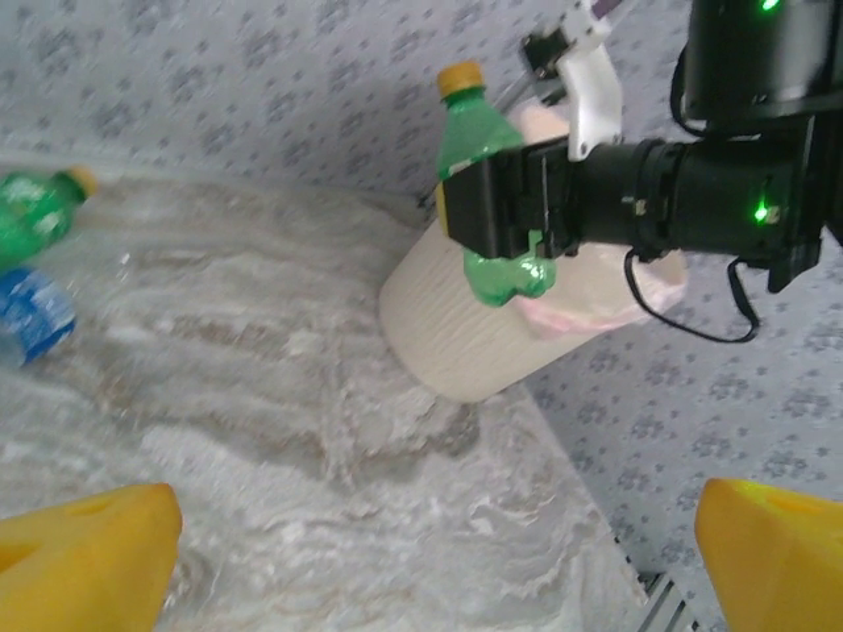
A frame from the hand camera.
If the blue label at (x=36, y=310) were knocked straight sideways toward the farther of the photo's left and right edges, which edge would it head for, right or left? right
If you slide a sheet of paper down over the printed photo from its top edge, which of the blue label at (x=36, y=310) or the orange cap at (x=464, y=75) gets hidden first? the orange cap
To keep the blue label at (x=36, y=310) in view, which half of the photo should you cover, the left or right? right
